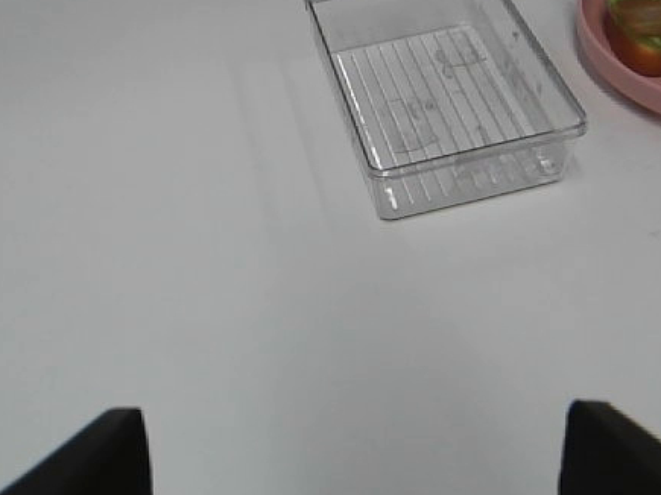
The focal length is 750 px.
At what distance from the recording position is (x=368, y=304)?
42.6cm

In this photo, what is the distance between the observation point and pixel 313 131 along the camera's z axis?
520mm

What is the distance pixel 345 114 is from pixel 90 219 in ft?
0.608

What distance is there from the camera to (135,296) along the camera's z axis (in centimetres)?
44.4

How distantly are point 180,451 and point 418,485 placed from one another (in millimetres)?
121

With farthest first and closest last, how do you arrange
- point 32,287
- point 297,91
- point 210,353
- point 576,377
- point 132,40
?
point 132,40
point 297,91
point 32,287
point 210,353
point 576,377

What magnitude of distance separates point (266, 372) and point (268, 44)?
0.289m

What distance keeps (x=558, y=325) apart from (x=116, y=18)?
433 millimetres

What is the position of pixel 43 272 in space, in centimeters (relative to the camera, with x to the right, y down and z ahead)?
(-17.3, 1.5, 46.1)

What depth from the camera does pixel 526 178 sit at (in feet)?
1.514

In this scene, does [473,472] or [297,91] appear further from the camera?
[297,91]

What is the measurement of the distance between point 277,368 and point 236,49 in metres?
0.286

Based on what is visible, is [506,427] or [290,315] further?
[290,315]

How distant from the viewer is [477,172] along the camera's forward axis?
1.462 feet

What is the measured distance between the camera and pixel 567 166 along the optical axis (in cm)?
48.0

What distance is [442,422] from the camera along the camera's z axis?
37.6 cm

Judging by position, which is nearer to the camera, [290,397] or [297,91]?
[290,397]

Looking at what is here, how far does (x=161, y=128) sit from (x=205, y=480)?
0.265 m

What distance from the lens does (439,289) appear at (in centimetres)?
42.9

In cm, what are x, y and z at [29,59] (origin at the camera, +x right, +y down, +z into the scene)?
(-23.3, -14.6, 59.7)

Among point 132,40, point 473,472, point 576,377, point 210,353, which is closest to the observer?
point 473,472

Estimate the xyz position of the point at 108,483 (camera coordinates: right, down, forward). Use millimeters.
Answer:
(-30, 32, 101)

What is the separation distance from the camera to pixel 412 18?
56.8cm
